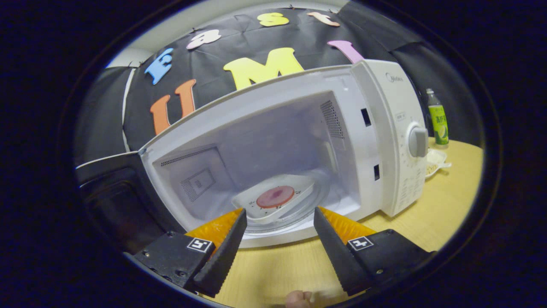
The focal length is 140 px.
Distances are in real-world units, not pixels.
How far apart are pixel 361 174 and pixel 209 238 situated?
0.599 ft

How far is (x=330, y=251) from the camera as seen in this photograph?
7.7 centimetres

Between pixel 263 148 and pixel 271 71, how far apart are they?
36.5 cm

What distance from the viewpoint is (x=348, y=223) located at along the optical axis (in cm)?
9.5

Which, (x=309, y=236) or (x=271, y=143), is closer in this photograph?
(x=309, y=236)

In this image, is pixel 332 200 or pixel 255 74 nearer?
pixel 332 200

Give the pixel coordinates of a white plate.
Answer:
(295, 190)

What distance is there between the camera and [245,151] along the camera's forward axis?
50.8 centimetres

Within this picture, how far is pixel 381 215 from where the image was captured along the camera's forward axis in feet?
0.51

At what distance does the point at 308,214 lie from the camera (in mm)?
203

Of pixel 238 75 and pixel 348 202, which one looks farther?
pixel 238 75

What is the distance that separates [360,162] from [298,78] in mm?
134

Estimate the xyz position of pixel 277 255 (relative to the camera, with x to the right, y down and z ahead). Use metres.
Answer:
(0.006, 0.180, 0.167)

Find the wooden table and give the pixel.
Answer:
[444, 201]

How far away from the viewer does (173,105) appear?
469 millimetres

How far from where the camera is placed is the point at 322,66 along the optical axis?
44.4 centimetres

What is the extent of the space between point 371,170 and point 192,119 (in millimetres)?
227

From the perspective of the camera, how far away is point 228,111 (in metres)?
0.13

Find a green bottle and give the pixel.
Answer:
(438, 119)

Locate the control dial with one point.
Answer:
(418, 142)

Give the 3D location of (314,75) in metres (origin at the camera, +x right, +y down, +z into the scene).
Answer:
(0.044, -0.099, 0.118)
